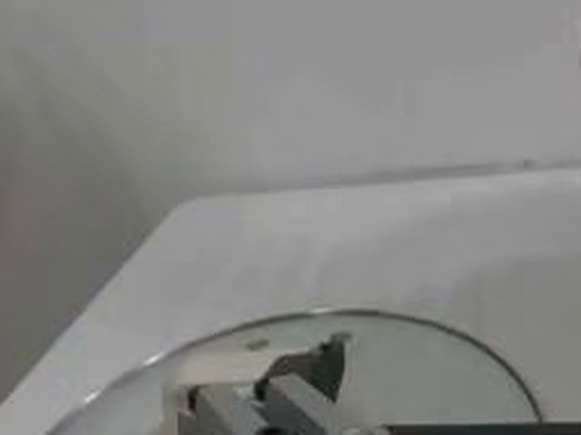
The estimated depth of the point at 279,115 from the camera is 72 cm.
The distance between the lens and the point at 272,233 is 66 cm.
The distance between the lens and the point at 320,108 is 70 cm.
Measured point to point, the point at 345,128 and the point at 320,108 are 3 cm apart.
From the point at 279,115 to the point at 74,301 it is 31 cm.
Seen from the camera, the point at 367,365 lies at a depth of 46 cm.
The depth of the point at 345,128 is 71 cm.
